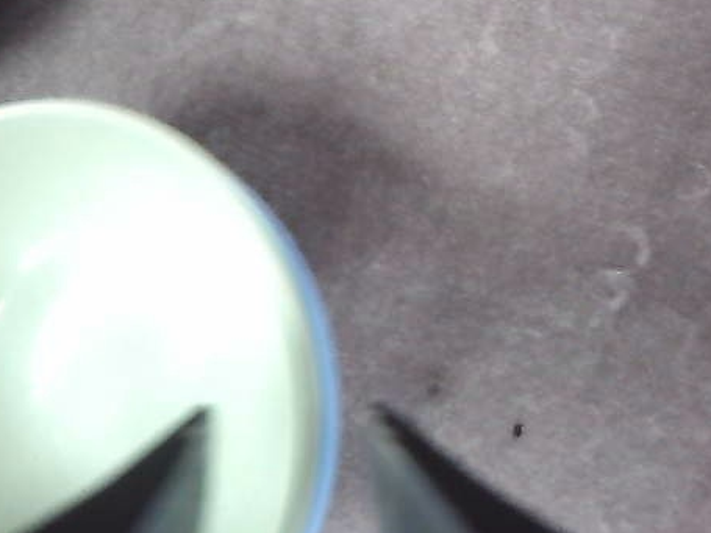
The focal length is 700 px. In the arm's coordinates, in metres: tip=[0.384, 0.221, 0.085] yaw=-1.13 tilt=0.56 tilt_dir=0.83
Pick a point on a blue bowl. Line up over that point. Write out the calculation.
Blue bowl: pixel (328, 369)
Going straight down, the gripper lands at: (319, 417)
Gap right in the picture ≈ 0.003 m
Gap up in the picture ≈ 0.011 m
Picture right, in the arm's axes = (cos(yaw), sin(yaw)) = (cos(-1.13), sin(-1.13)) = (0.427, -0.904)
Picture up, in the arm's axes = (-sin(yaw), cos(yaw)) = (0.904, 0.427)
Move = gap right × picture right + gap up × picture up = 0.003 × (0.427, -0.904) + 0.011 × (0.904, 0.427) = (0.011, 0.002) m
New position = tip + move = (0.384, 0.221) + (0.011, 0.002) = (0.395, 0.223) m
Distance to move = √(0.011² + 0.002²) = 0.011 m
Already lined up (within 0.02 m)? 0.011 < 0.02, so yes
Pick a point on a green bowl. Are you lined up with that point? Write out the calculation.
Green bowl: pixel (44, 352)
Going straight down, the gripper lands at: (319, 417)
Gap right in the picture ≈ -0.092 m
Gap up in the picture ≈ 0.017 m
Picture right, in the arm's axes = (cos(yaw), sin(yaw)) = (cos(-1.13), sin(-1.13)) = (0.427, -0.904)
Picture up, in the arm's axes = (-sin(yaw), cos(yaw)) = (0.904, 0.427)
Move = gap right × picture right + gap up × picture up = -0.092 × (0.427, -0.904) + 0.017 × (0.904, 0.427) = (-0.024, 0.090) m
New position = tip + move = (0.384, 0.221) + (-0.024, 0.090) = (0.360, 0.311) m
Distance to move = √((-0.024)² + 0.090²) = 0.093 m
Lined up (within 0.02 m)? 0.093 ≥ 0.02, so no
